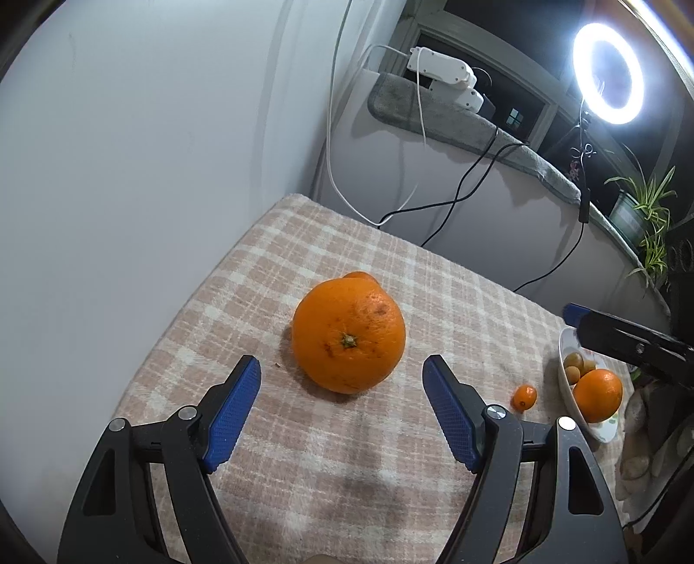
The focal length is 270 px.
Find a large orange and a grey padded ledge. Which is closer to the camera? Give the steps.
Large orange: at (348, 328), depth ≈ 14.5 cm
Grey padded ledge: at (391, 102), depth ≈ 33.8 cm
Depths: 14.5 < 33.8
Answer: large orange
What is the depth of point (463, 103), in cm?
32.2
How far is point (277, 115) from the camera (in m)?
0.200
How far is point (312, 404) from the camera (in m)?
0.160
